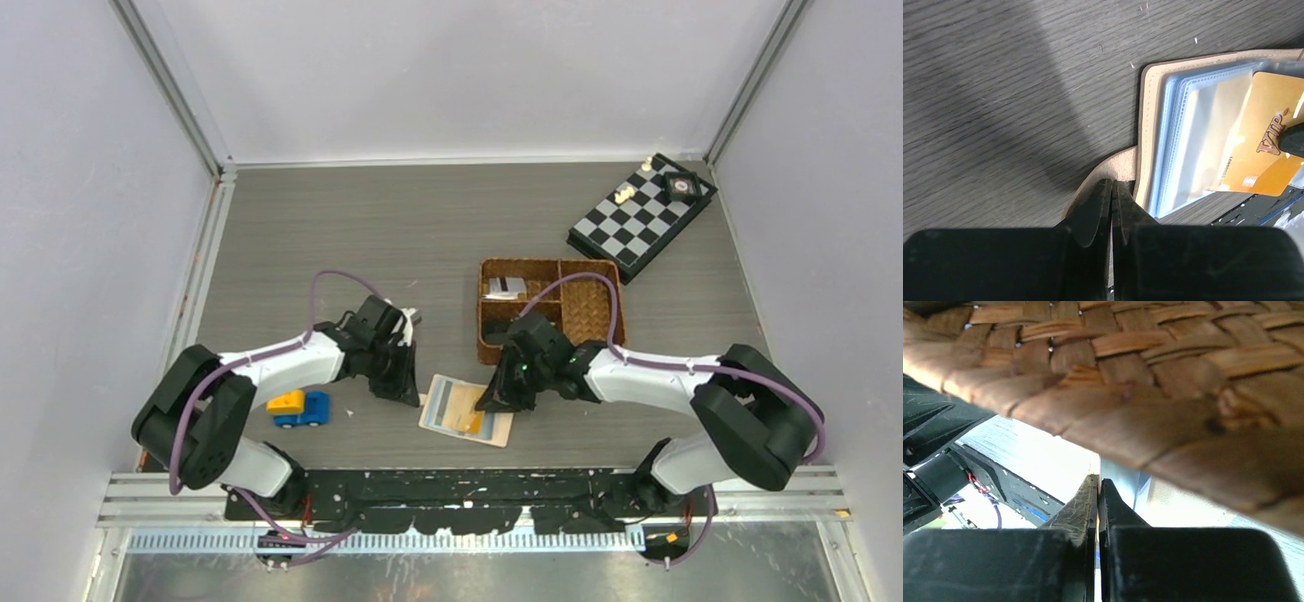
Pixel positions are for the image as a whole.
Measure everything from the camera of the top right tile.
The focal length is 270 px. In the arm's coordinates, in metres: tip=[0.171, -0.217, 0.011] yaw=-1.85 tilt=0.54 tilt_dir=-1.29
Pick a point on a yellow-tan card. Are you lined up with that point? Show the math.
Yellow-tan card: at (1256, 150)
Going straight down, the gripper lands at: (1107, 181)
Gap right in the picture ≈ 0.097 m
Gap up in the picture ≈ 0.002 m
Picture right, in the arm's axes = (cos(yaw), sin(yaw)) = (cos(-1.85), sin(-1.85)) = (-0.276, -0.961)
Picture up, in the arm's axes = (-sin(yaw), cos(yaw)) = (0.961, -0.276)
Move = gap right × picture right + gap up × picture up = 0.097 × (-0.276, -0.961) + 0.002 × (0.961, -0.276) = (-0.025, -0.094) m
New position = tip + move = (0.171, -0.217) + (-0.025, -0.094) = (0.146, -0.311) m
Length of the move = √((-0.025)² + (-0.094)²) = 0.097 m
Lined up (within 0.02 m)? 0.097 ≥ 0.02, so no
